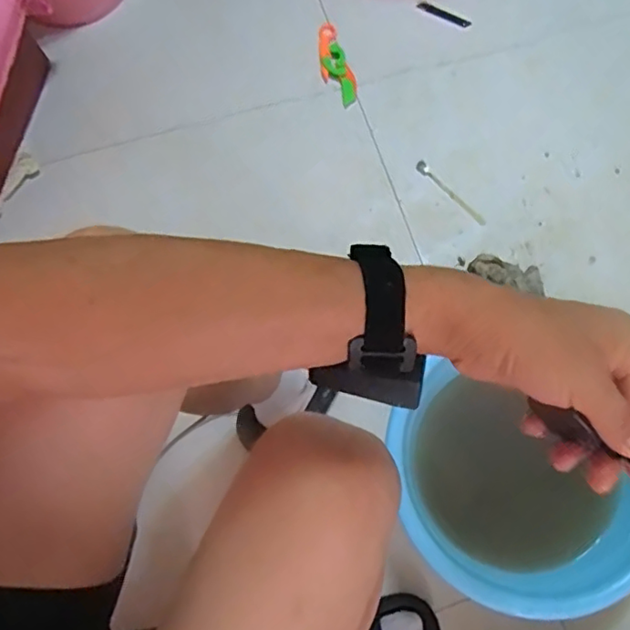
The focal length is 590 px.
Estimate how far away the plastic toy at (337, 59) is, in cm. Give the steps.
Edges: (319, 27), (350, 105)
Physical size ≈ 13.7 cm
Size in pixels = sqrt((350 - 319)^2 + (105 - 27)^2) = 84 px
Distance from the camera = focal length * physical size / size in pixels = 590 * 13.7 / 84 = 96.2 cm
